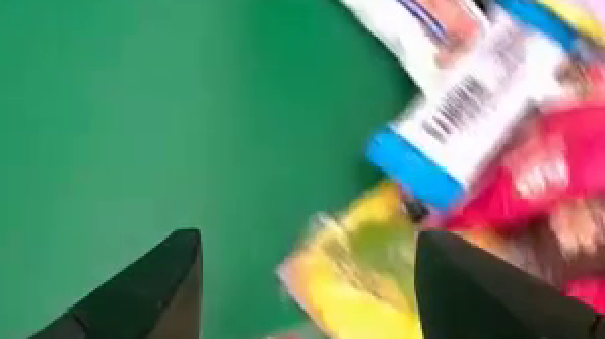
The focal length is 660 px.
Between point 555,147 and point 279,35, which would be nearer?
point 555,147

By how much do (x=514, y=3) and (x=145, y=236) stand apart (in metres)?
0.164

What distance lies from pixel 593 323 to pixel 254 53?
0.199 m

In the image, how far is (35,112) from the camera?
241 millimetres

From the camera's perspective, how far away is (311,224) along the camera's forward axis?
0.241 m

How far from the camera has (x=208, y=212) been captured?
0.782 feet

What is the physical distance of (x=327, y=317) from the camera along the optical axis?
0.228 metres

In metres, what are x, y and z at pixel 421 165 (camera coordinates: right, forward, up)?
(0.039, 0.227, 0.002)

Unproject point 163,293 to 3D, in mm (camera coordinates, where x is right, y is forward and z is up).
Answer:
(-17, 80, -15)

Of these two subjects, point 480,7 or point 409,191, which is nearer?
point 409,191

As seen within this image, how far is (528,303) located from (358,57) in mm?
192

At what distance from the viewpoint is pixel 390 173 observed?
23.1cm

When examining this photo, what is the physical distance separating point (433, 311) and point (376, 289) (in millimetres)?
129

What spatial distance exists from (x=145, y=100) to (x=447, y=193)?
0.379 ft

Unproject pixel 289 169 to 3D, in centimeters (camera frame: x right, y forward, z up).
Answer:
(-0.6, 24.6, 0.0)

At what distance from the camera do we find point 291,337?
0.229m

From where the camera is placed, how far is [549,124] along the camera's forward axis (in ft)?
0.786

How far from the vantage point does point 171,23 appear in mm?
257

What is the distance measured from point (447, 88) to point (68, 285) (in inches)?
5.95

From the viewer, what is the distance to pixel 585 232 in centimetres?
22.7

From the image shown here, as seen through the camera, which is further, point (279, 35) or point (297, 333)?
point (279, 35)
